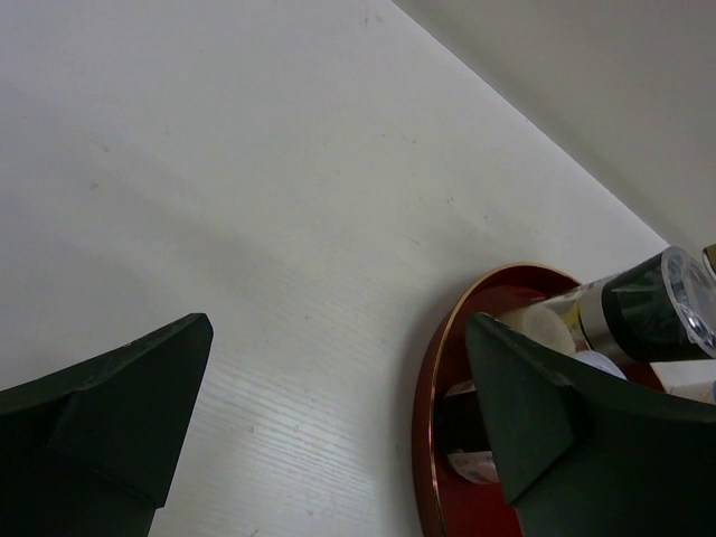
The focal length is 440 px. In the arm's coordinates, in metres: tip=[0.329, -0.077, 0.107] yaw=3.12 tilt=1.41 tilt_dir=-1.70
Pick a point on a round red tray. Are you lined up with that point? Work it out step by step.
Round red tray: at (455, 508)
Going straight down, the gripper lands at: (237, 383)
Offset right in the image ≈ 0.138 m
Offset up in the image ≈ -0.057 m
Image right, in the arm's axes = (cos(yaw), sin(yaw)) = (cos(3.12), sin(3.12)) = (-1.000, 0.022)
Image up, in the arm's axes = (-sin(yaw), cos(yaw)) = (-0.022, -1.000)
Move = offset right · image right + offset up · image up = 0.138 · (-1.000, 0.022) + (-0.057) · (-0.022, -1.000) = (-0.137, 0.060) m
New position = tip + move = (0.329, -0.077) + (-0.137, 0.060) = (0.192, -0.017) m
Distance to move = √((-0.137)² + 0.060²) = 0.150 m
Lined up (within 0.02 m)? 0.150 ≥ 0.02, so no
